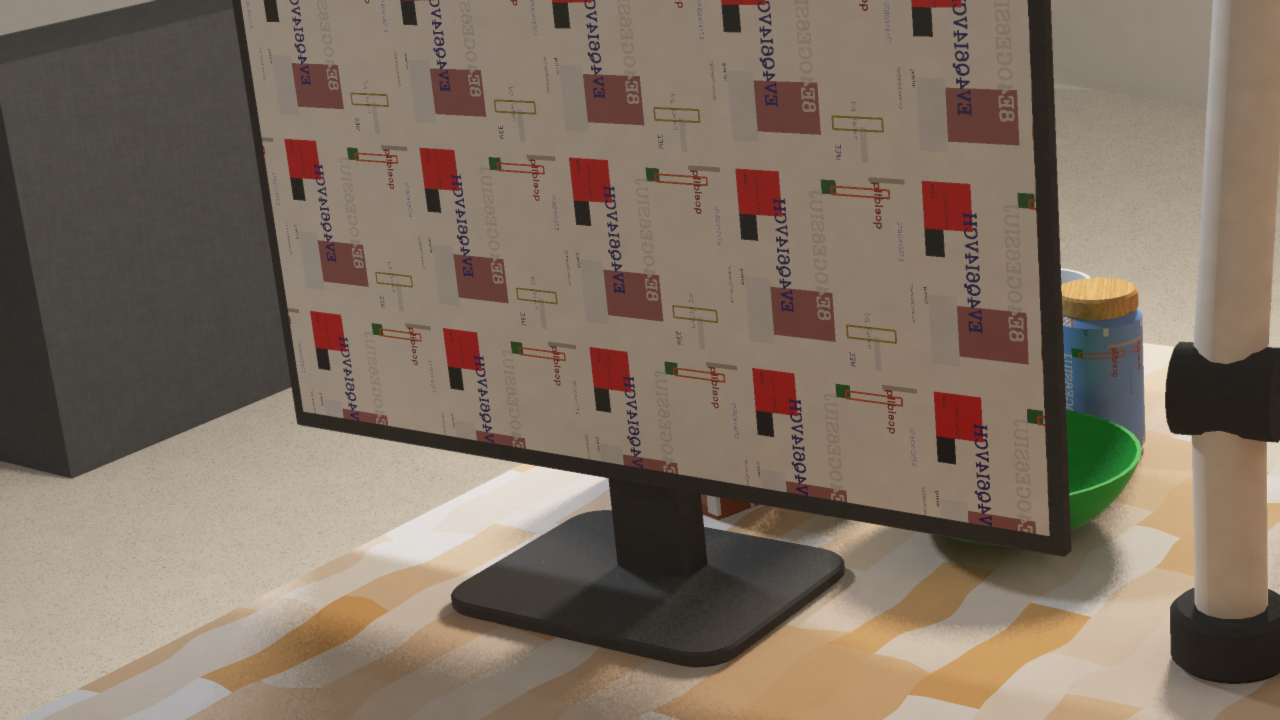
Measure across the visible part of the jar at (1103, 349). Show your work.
Physical span ≈ 10.0 cm
Opposite edges: (1101, 278), (1105, 418)
Apparent span = √((1105 - 1101)² + (418 - 278)²) = 140 px
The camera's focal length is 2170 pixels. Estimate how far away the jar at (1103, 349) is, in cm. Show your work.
Depth = focal length × physical span / apparent span = 2170 × 10.0 / 140 = 155.0 cm
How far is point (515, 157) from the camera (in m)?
1.36
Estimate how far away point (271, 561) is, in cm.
358.4
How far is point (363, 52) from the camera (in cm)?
141.0
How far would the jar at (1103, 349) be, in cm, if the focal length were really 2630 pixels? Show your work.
Depth = focal length × physical span / apparent span = 2630 × 10.0 / 140 = 187.9 cm
